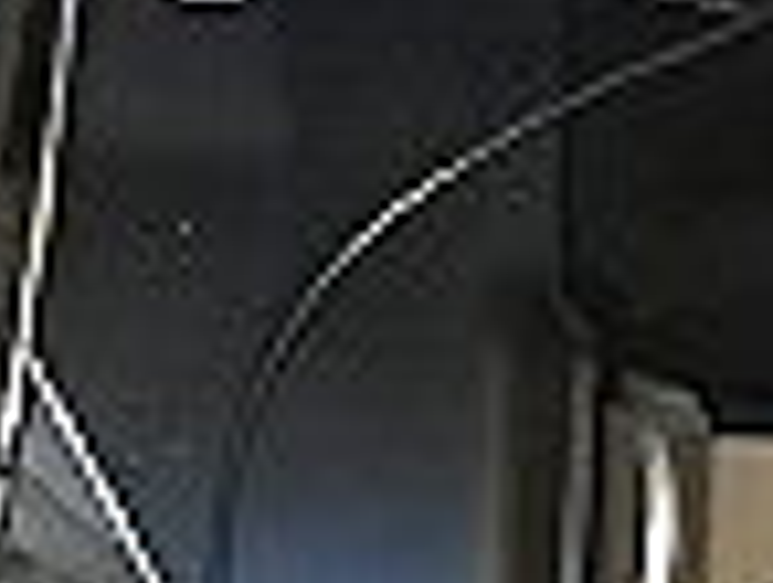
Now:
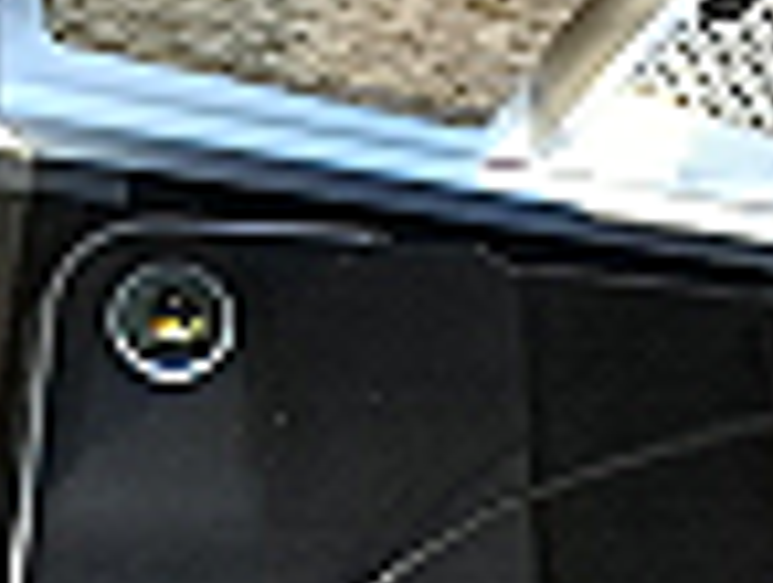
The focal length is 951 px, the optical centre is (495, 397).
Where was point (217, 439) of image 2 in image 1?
[247, 67]
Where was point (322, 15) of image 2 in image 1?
out of view
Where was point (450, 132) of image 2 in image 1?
out of view
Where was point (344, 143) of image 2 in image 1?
out of view
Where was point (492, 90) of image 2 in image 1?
out of view
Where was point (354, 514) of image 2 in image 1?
[381, 156]
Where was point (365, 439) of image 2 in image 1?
[394, 88]
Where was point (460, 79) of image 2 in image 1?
out of view
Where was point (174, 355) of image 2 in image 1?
out of view
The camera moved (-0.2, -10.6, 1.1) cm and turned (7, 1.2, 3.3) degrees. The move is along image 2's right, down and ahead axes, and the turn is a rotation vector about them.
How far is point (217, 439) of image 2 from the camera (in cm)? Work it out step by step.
In image 1: (247, 67)
Lens distortion: small
Without the rotation = (247, 67) rotated by (-7, -1.2, -3.3) degrees = (219, 206)
Shift in y = 206 - 439 = -233 px
Pixels from centre = 206 - 397 = -191 px
Depth = (focal length * move down - pixels from centre * move ahead) / shift = (951 * (-10.6) - (-191) * 1.1) / (-233) = (-10080.6 - (-210.1)) / (-233) = -9870.5 / (-233) = 42.4 cm
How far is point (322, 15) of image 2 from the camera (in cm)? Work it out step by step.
In image 1: out of view, so can't triangulate
Depth by eye ~ 57.3 cm
